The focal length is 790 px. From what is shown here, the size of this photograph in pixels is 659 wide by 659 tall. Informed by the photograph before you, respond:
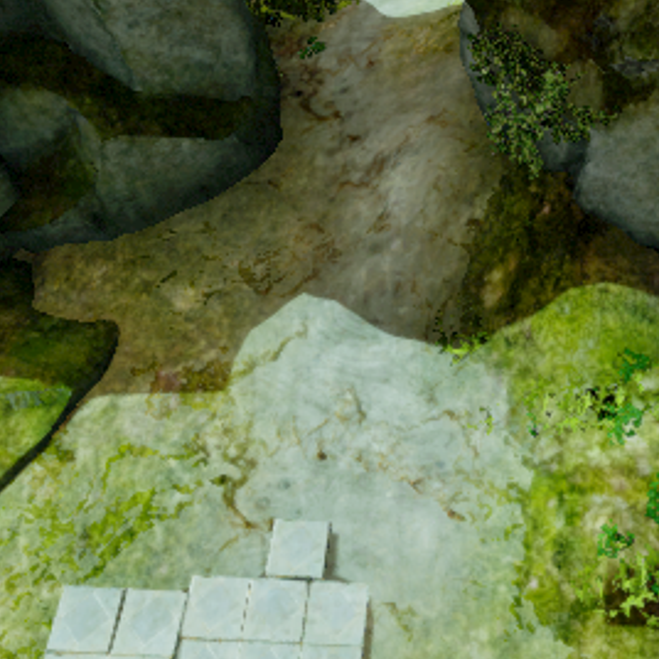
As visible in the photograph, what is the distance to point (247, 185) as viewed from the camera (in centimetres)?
1485

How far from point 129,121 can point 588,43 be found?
756 cm

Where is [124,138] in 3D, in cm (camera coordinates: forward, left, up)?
(1354, 325, 320)

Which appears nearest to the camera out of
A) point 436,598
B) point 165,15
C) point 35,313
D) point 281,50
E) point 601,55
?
point 601,55

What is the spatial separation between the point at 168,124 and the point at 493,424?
734 centimetres

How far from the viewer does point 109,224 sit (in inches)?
566

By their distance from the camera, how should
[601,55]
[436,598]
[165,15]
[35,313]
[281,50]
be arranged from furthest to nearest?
[281,50]
[35,313]
[165,15]
[436,598]
[601,55]

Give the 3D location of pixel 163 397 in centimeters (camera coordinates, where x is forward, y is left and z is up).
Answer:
(1298, 244, -98)

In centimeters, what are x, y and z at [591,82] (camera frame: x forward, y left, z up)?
(1010, -359, 340)

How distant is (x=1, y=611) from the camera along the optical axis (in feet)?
38.3

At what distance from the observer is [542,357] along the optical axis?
1186 centimetres

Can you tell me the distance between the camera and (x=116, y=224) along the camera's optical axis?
1442cm

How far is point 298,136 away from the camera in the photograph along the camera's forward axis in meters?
15.2

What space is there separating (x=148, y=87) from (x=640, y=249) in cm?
846

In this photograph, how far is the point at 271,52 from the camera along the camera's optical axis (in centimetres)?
1489

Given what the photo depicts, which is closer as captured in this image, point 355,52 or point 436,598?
point 436,598

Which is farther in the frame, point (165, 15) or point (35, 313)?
point (35, 313)

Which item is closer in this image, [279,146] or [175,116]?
[175,116]

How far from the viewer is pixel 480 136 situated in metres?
12.6

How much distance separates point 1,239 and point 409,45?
8109 millimetres

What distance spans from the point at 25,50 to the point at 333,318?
6594 mm

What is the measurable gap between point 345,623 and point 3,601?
455 cm

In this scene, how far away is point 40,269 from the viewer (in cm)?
1454
